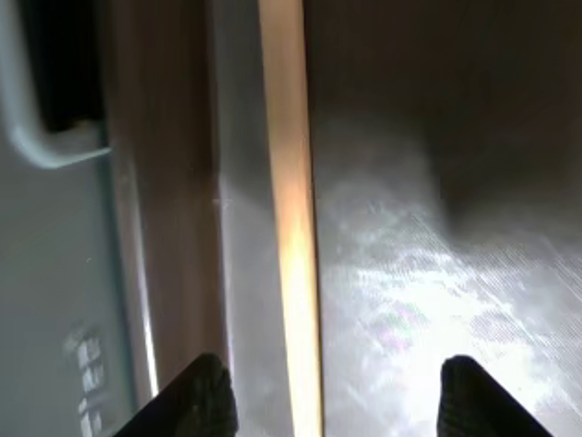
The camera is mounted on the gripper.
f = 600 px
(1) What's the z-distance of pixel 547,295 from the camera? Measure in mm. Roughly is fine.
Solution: ~115 mm
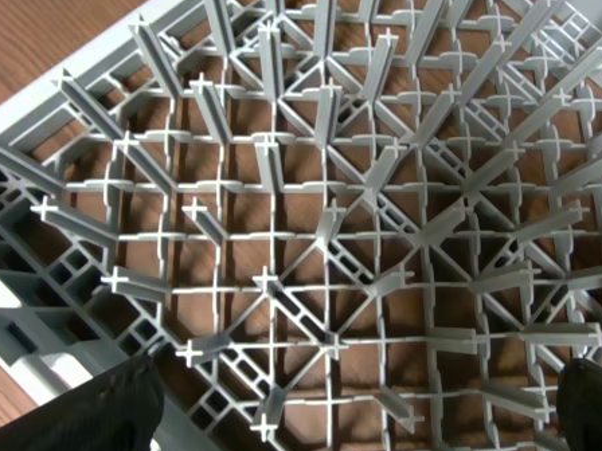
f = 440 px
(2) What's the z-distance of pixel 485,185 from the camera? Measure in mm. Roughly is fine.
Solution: ~328 mm
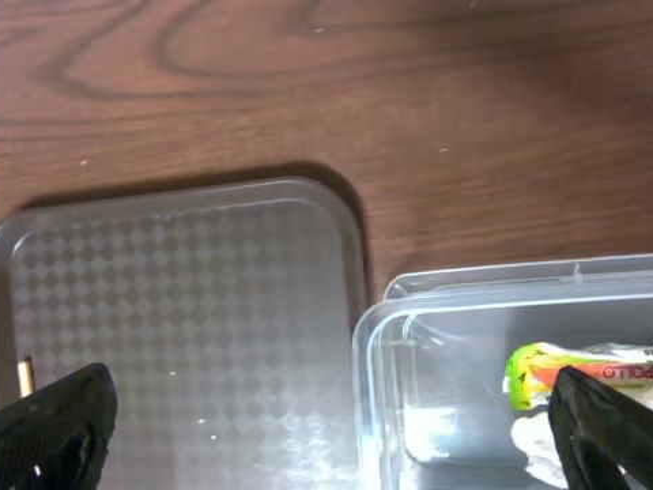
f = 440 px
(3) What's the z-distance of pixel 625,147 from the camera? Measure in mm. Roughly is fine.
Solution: ~262 mm
